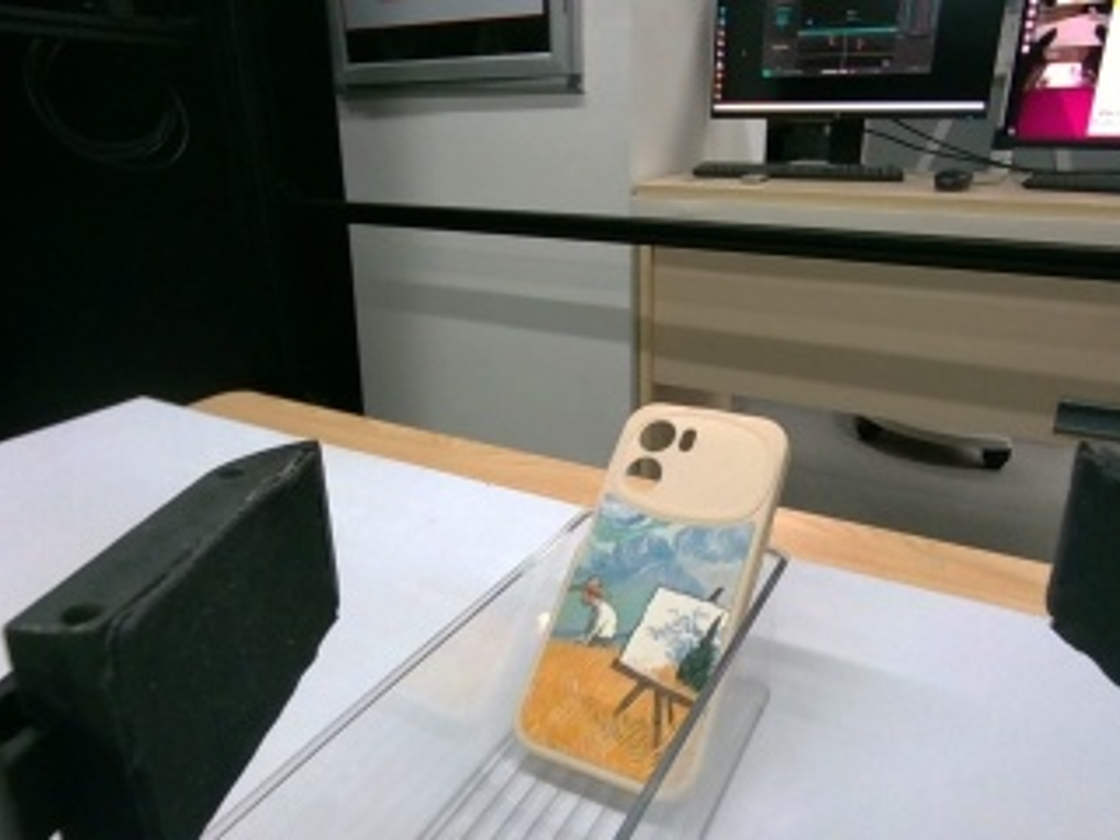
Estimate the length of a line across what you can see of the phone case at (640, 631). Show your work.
Physical size ≈ 16.5 cm
Edge pixels: (586, 772), (725, 413)
Apparent size = sqrt((725 - 586)^2 + (772 - 413)^2) = 385 px
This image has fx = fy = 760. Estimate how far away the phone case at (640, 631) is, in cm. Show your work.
Distance from the camera = focal length * physical size / apparent size = 760 * 16.5 / 385 = 32.6 cm
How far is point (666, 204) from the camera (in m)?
1.48
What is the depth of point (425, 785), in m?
0.28
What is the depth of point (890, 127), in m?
1.76
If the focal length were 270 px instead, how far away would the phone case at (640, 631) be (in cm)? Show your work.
Distance from the camera = focal length * physical size / apparent size = 270 * 16.5 / 385 = 11.6 cm
